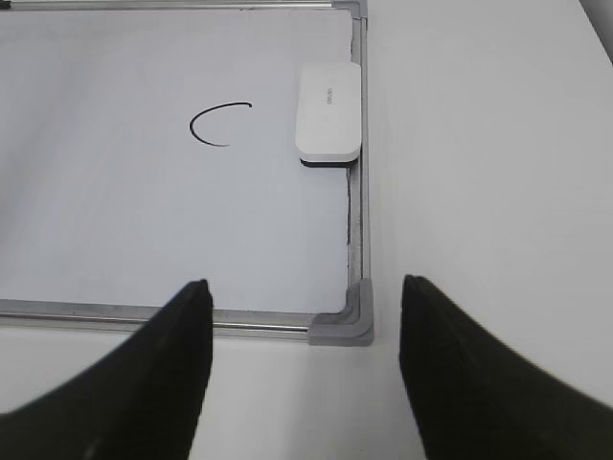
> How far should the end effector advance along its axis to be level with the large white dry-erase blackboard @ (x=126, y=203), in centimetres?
29.2 cm
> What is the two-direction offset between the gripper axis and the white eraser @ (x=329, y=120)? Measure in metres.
right: 0.029 m, then down: 0.030 m
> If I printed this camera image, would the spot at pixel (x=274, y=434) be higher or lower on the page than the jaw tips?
lower
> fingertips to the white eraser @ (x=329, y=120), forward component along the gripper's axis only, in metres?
0.334 m
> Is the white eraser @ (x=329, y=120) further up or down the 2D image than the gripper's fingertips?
up
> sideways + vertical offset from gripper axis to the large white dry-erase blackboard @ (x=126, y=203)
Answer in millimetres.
left: 153 mm, then down: 94 mm
